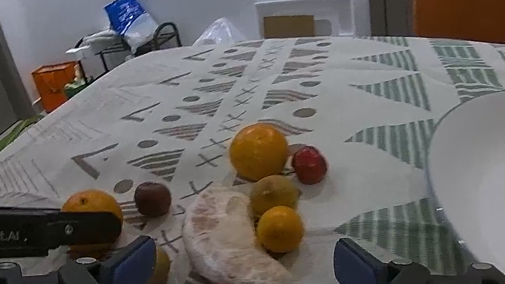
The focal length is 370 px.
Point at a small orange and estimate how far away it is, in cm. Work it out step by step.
Position in the image: (258, 147)
Endpoints: (231, 160), (287, 141)
Size in pixels = √((287 - 231)² + (160 - 141)²) = 59 px
Actual size ≈ 3.9 cm
Distance from the camera = focal length × actual size / size in pixels = 370 × 3.9 / 59 = 24.5 cm
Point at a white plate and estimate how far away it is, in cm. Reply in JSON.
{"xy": [490, 145], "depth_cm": 20.8}
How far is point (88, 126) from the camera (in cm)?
38.4
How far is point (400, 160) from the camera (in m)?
0.236
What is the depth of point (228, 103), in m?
0.358
